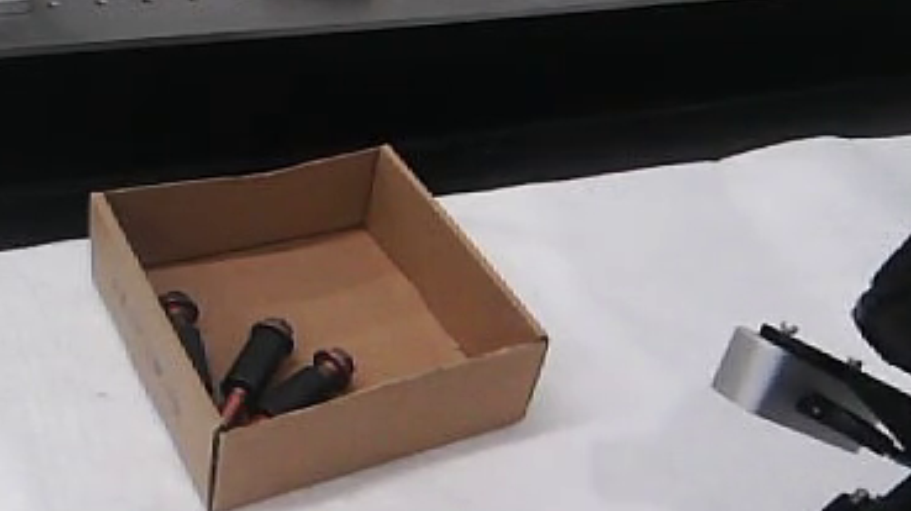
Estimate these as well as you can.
the box near [361, 408] width, estimated: 15.8 centimeters
the box near [361, 408] z-depth: 46.7 centimeters
